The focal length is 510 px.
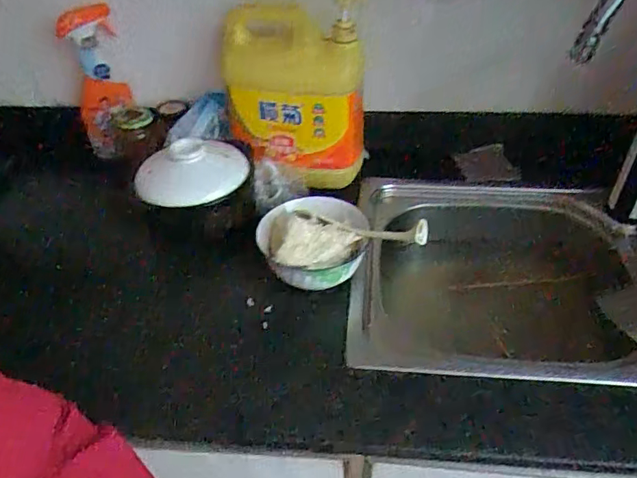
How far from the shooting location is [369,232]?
0.651 metres

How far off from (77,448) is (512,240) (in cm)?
69.5

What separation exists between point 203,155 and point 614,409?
59.1cm

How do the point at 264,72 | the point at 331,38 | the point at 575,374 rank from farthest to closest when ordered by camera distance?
the point at 264,72, the point at 331,38, the point at 575,374

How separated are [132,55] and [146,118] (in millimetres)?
147

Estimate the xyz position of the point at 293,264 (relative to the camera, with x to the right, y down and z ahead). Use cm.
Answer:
(-3.1, 3.2, 63.9)

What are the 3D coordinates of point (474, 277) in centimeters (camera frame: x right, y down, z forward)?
(25.3, 6.3, 83.4)

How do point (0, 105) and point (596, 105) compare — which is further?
point (0, 105)

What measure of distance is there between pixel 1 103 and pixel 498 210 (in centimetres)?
93.3

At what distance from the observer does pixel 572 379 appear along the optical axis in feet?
1.897

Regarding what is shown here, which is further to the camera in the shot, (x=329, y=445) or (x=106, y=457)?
(x=329, y=445)

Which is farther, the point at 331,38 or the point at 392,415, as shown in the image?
the point at 331,38

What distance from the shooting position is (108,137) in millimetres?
918

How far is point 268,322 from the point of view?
66.1 centimetres

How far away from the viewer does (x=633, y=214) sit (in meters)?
0.759

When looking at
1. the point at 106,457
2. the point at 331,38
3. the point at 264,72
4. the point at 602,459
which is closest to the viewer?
the point at 106,457

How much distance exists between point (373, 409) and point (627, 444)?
0.257 metres

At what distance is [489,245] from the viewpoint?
0.842 m

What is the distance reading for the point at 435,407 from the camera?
1.873ft

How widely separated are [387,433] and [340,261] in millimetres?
208

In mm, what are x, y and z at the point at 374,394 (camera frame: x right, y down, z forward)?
(64, 179, 593)

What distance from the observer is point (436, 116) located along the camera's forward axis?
0.871m

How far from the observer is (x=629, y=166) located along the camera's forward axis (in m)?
0.738
